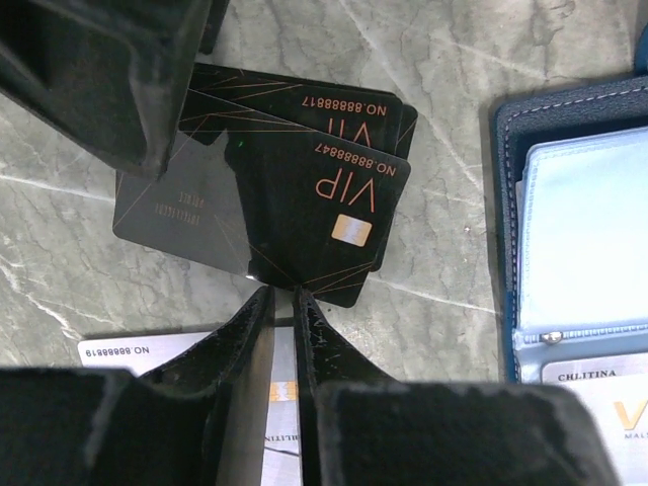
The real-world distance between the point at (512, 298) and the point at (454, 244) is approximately 2.6 cm.
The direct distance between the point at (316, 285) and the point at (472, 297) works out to 5.3 cm.
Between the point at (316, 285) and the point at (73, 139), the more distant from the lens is the point at (316, 285).
